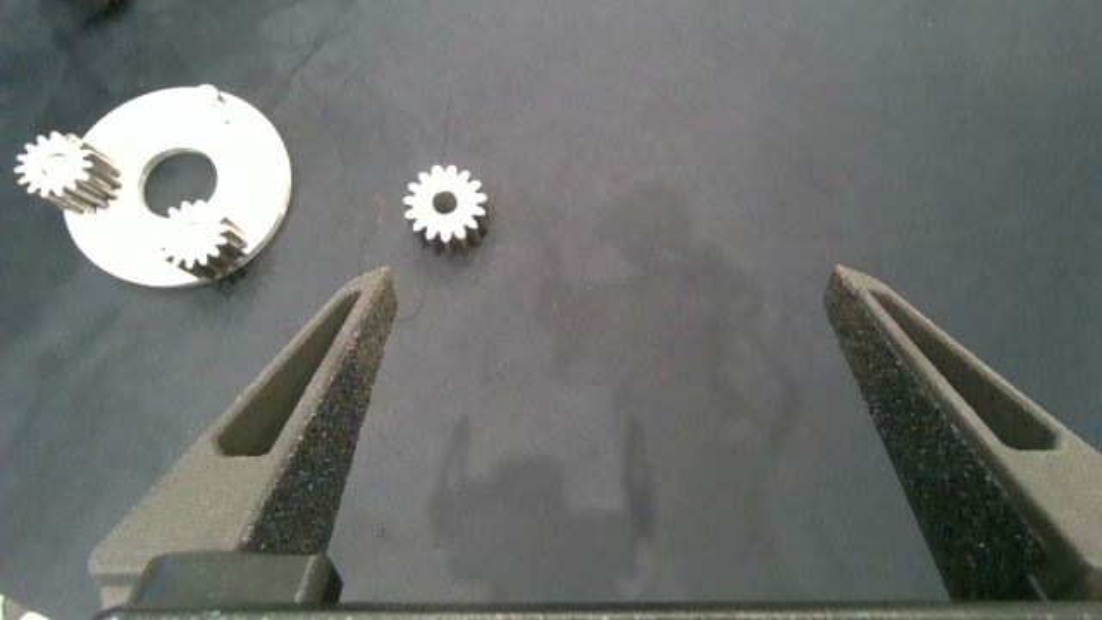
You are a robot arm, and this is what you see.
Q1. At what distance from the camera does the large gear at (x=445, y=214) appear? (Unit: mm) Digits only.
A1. 366

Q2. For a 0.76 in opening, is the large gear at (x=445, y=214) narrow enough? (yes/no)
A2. No.

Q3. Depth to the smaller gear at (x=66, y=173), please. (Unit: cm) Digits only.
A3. 33.0

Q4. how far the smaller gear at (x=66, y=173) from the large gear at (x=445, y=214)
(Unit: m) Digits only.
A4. 0.222

